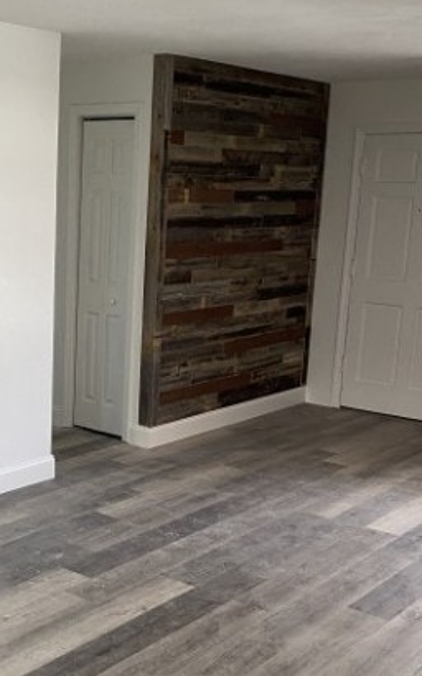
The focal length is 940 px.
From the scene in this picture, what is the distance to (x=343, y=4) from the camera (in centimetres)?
370

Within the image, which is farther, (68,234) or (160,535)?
(68,234)

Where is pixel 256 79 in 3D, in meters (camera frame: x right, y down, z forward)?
(0.29, -1.65, 6.13)

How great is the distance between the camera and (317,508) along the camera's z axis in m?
4.84

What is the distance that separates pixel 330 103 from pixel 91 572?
169 inches

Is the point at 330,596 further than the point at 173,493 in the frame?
No

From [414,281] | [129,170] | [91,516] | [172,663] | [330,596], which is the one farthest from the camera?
[414,281]

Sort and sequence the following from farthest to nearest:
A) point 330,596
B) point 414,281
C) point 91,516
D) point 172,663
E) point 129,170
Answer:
point 414,281 > point 129,170 > point 91,516 > point 330,596 > point 172,663

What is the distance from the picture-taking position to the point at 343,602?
3759 mm

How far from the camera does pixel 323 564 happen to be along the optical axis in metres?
4.13

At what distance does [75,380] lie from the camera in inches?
242

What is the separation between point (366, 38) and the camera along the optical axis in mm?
4605

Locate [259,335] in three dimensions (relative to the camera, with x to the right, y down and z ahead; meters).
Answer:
(0.34, -0.01, 6.59)

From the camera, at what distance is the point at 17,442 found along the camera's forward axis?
485 cm

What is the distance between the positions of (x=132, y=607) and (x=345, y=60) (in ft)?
11.2

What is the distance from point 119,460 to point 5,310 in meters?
1.25

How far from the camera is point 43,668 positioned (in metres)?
3.08

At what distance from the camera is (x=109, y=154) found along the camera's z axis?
5.78m

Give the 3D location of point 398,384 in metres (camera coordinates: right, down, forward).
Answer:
(1.35, 0.34, 6.89)

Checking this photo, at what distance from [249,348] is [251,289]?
0.41 meters

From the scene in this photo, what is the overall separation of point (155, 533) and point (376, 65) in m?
3.10

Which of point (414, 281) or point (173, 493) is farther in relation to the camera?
point (414, 281)

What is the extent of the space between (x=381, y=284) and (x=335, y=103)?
4.44 ft
